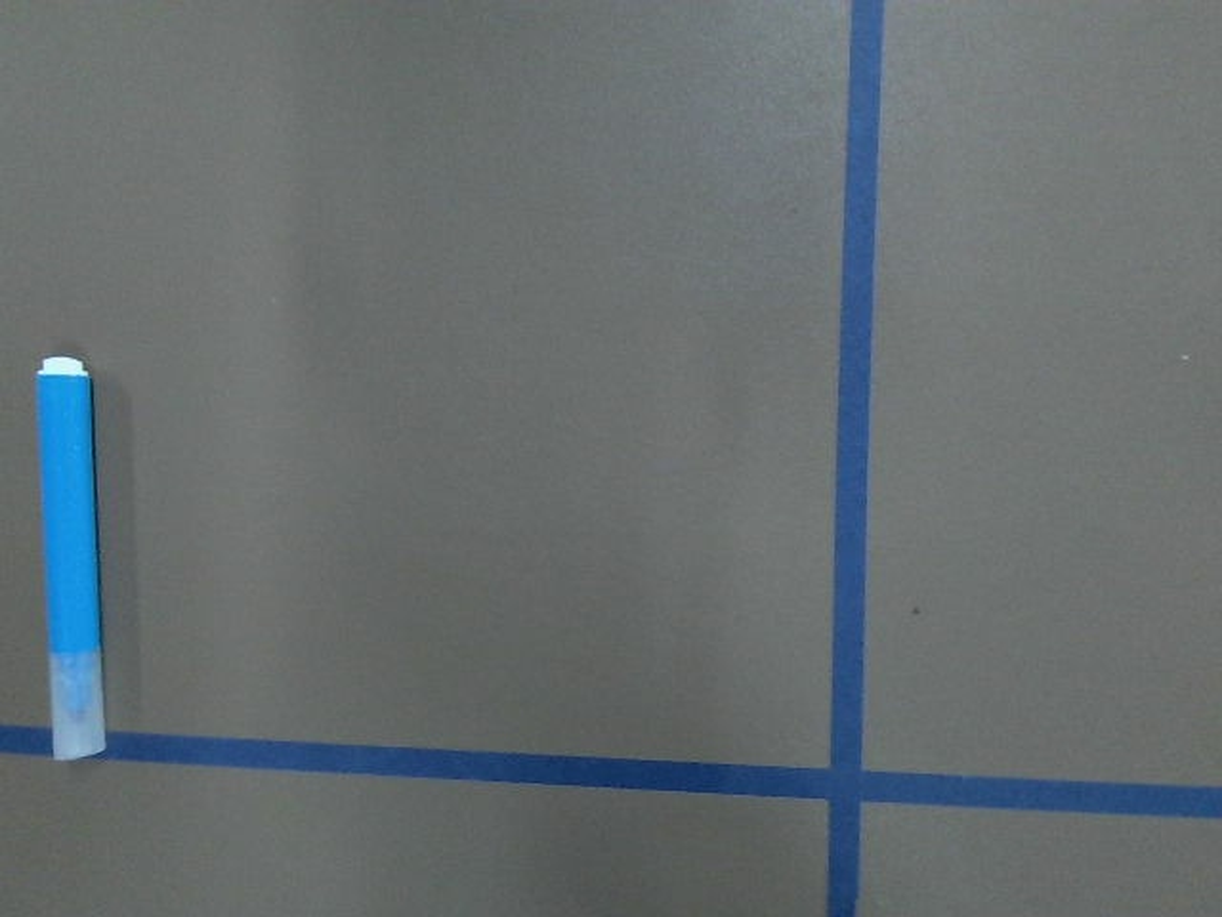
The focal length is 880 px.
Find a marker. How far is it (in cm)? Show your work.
Pixel: (65, 390)
Edges: (62, 356), (79, 756)
Size in the image = √((79 − 62)² + (756 − 356)²) = 400 px
Physical size ≈ 13.6 cm
Distance = focal length × physical size / size in the image = 880 × 13.6 / 400 = 29.9 cm
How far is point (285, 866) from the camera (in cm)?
30.1
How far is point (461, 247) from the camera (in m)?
0.291
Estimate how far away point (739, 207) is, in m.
0.284
